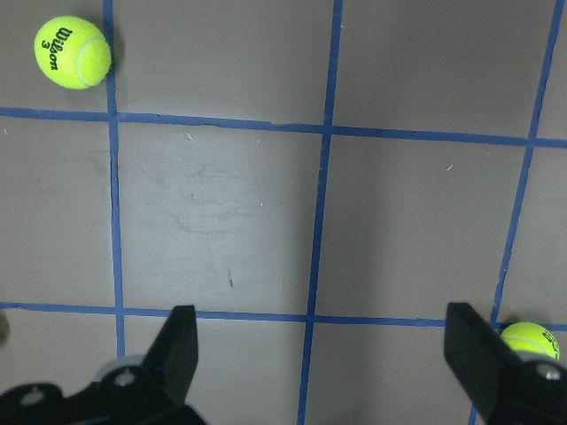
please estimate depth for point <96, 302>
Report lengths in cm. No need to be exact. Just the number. 51
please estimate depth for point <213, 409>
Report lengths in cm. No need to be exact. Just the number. 55
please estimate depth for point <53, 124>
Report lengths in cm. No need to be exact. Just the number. 45
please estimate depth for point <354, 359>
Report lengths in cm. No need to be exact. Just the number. 54
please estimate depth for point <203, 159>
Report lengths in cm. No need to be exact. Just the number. 47
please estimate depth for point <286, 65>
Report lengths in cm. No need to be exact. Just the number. 45
